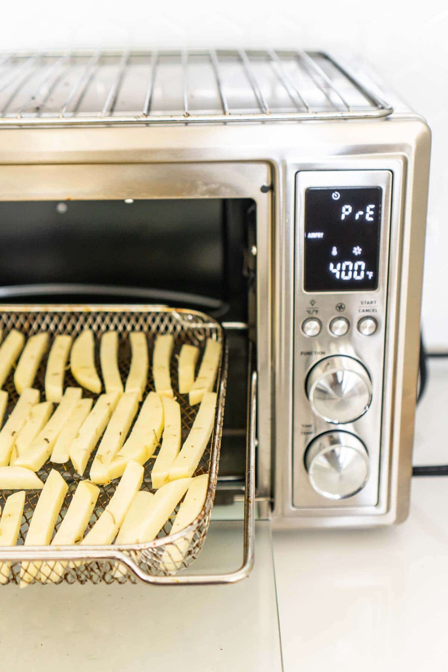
What's the length of the vector from the digital display screen at (342, 238) to the cut potato fry at (43, 520)?

262 mm

What does the function knob at (337, 464) measure across?

43 mm

What's the grasp width for the cut potato fry at (43, 520)?

14 mm

For a 30 mm opening, is the oven control panel narrow enough? (yes/no)

no

Can you tell whether the digital display screen is broader than 80 mm? (yes/no)

no

Let me check the distance from the function knob at (337, 464) to the oven control panel at (341, 336).

90 mm

ok so the digital display screen or the oven control panel, which is the big one

the oven control panel

